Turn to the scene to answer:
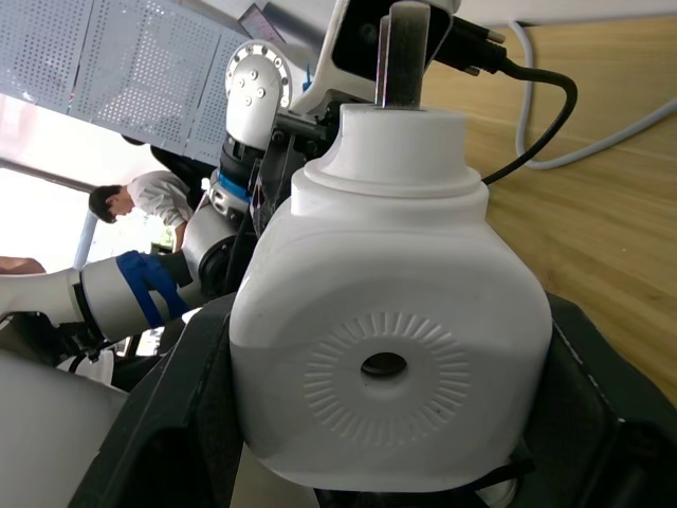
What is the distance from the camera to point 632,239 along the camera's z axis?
31.5 cm

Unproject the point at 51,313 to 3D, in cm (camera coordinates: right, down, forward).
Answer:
(-20.7, 4.6, 29.5)

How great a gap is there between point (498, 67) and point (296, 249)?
19.6cm

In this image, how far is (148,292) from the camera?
1.066ft

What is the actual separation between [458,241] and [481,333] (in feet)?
0.055

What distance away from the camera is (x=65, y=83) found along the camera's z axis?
981mm

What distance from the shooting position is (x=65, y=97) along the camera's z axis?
99.1 centimetres

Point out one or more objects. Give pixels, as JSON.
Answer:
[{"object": "person", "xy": [139, 202]}]

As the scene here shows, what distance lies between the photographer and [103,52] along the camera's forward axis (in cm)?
97.6

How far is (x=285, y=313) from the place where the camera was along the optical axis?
0.222 feet

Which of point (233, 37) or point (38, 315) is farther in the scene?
point (233, 37)

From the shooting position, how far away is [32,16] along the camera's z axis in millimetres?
926

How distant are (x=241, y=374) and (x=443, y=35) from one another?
0.579 ft

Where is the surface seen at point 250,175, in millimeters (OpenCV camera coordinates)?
(-69, -58, 323)

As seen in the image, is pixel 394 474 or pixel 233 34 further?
pixel 233 34

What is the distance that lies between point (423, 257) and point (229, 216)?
29.0cm

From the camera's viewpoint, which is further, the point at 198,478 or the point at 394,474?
the point at 394,474

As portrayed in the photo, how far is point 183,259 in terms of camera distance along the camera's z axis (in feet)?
1.125
